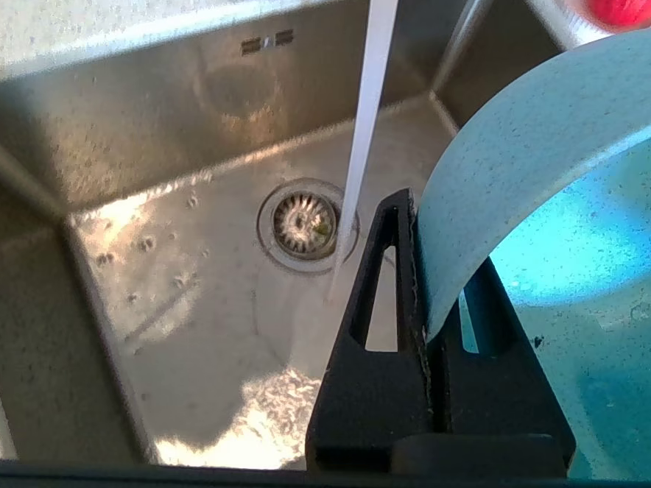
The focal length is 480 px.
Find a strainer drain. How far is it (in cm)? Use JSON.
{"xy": [297, 218], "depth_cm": 53.2}
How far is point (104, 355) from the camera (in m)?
0.44
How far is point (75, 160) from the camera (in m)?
0.42
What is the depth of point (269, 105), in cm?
48.4
